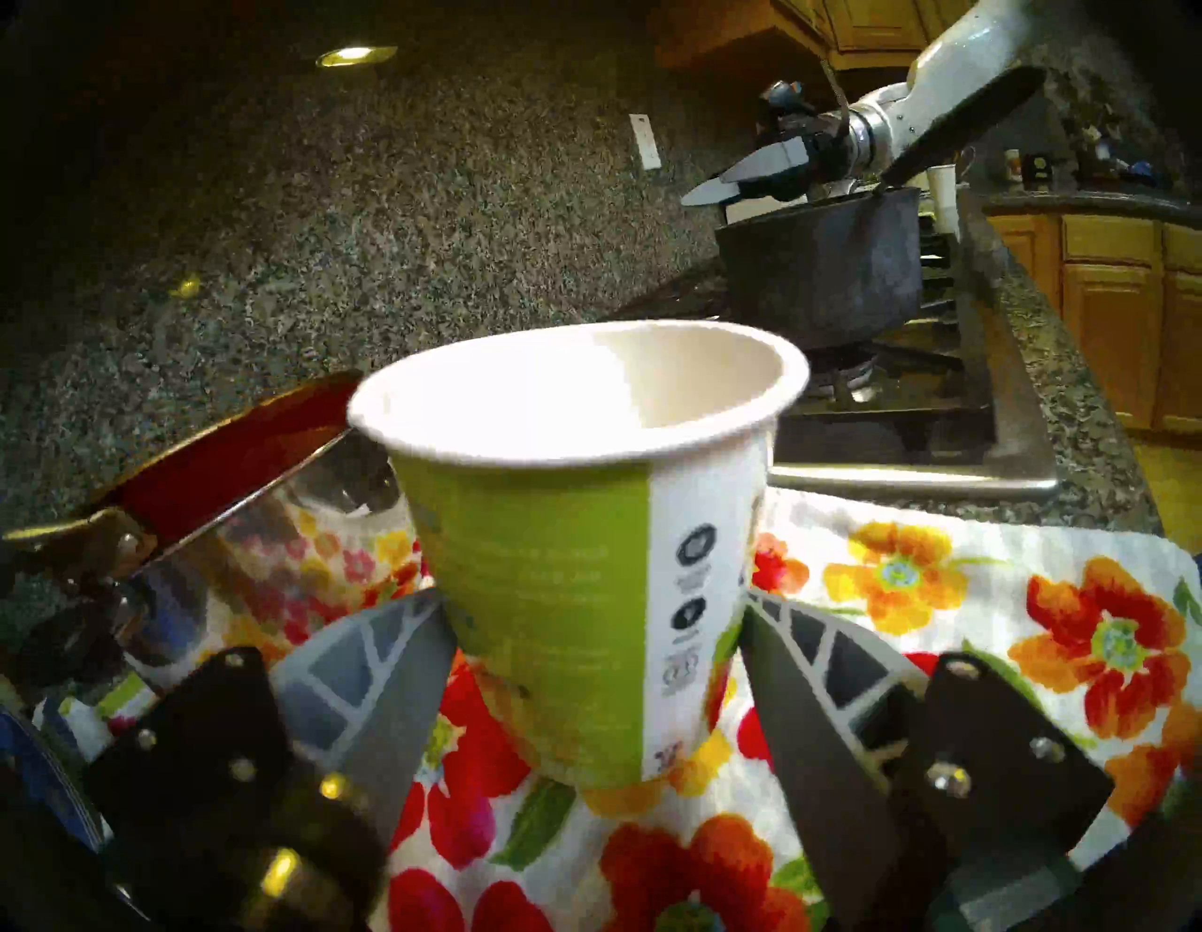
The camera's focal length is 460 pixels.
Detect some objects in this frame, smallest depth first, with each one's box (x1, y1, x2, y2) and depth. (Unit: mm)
1. floral cloth: [372, 489, 1202, 932]; 122 mm
2. dark cooking pot: [0, 373, 420, 691]; 180 mm
3. floral cloth: [186, 487, 433, 670]; 187 mm
4. gas stove: [611, 233, 1058, 500]; 209 mm
5. dark cooking pot: [716, 187, 922, 350]; 275 mm
6. white cup: [926, 164, 959, 238]; 1011 mm

